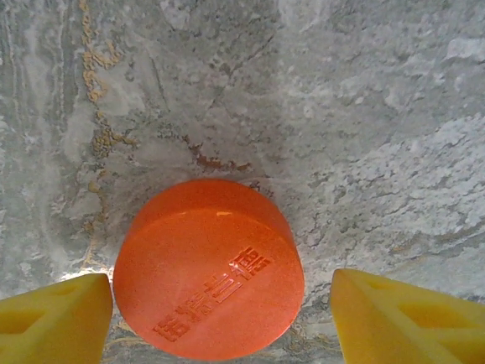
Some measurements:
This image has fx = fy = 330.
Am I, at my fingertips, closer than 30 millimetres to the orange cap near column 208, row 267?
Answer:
Yes
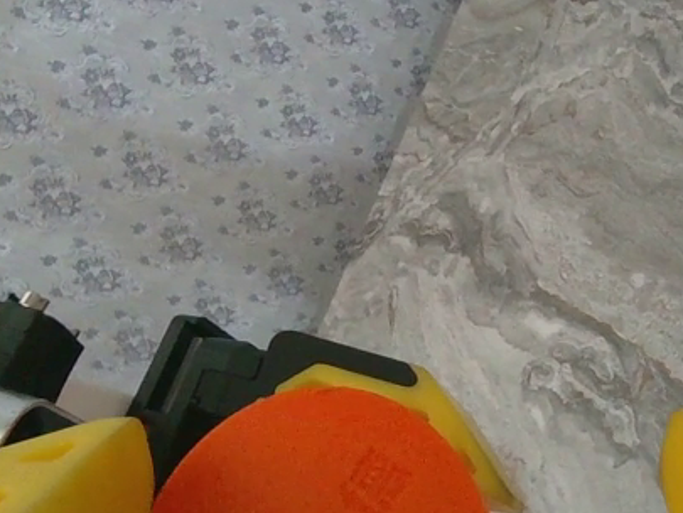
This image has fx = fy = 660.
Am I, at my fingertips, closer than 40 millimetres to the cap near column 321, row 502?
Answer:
Yes
